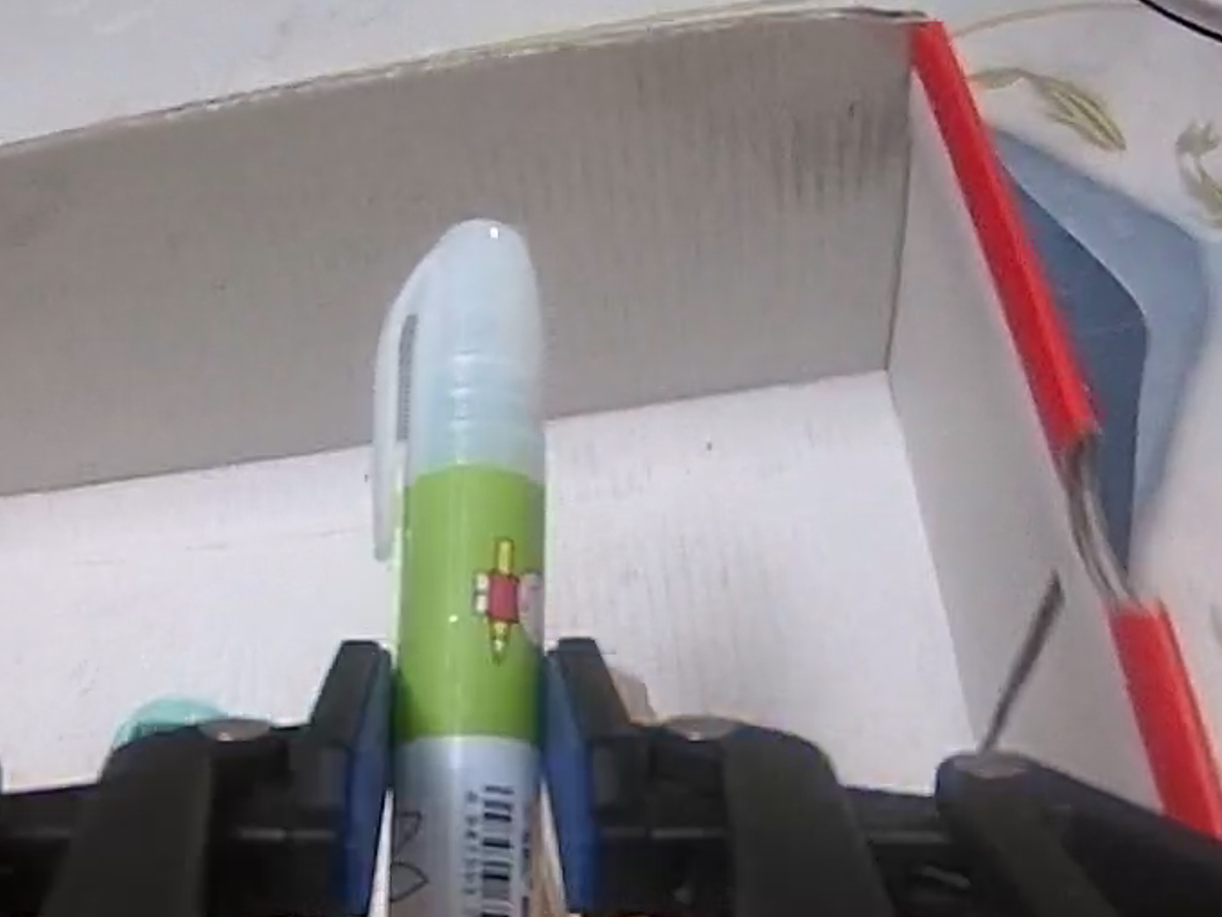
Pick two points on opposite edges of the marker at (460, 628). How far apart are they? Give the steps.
True size ≈ 1.5 cm
Edge pixels: (398, 628), (540, 628)
Size in pixels = 540 - 398 = 142 px
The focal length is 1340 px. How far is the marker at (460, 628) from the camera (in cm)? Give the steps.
Distance from the camera = focal length · true size / size in pixels = 1340 · 1.5 / 142 = 14.2 cm
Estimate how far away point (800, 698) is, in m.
0.274
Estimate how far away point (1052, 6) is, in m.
0.390
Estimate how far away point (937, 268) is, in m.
0.252
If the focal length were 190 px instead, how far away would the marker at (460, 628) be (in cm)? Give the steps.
Distance from the camera = focal length · true size / size in pixels = 190 · 1.5 / 142 = 2.0 cm
